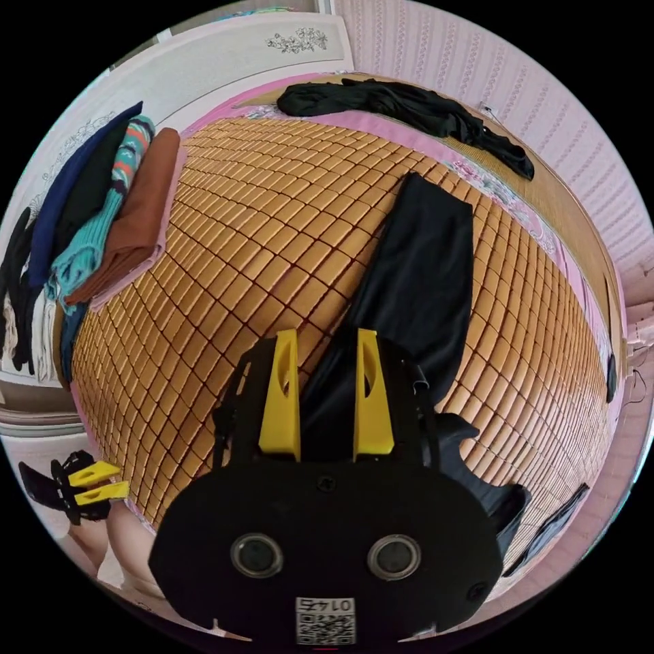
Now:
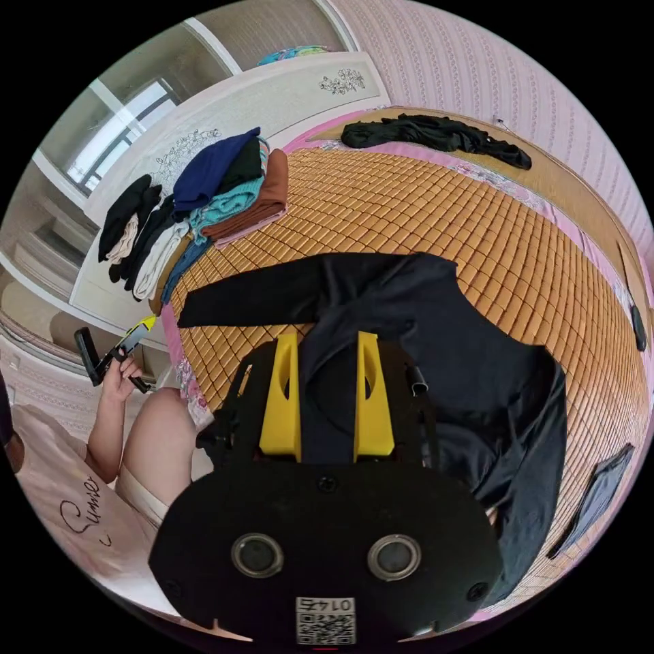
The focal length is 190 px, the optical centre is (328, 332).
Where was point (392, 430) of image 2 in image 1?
on the gripper
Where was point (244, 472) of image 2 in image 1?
on the gripper
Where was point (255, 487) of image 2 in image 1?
on the gripper
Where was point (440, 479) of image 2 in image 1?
on the gripper
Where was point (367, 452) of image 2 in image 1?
on the gripper
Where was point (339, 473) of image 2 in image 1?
on the gripper
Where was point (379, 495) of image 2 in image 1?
on the gripper
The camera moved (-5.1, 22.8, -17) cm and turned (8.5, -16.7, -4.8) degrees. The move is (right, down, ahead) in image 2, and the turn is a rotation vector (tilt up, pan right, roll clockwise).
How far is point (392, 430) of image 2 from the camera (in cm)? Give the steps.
Same point in image 1: it moves with the camera, so can't triangulate
Estimated depth ≈ 6.3 cm
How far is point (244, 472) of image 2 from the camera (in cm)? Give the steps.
Same point in image 1: it moves with the camera, so can't triangulate
Estimated depth ≈ 4.5 cm
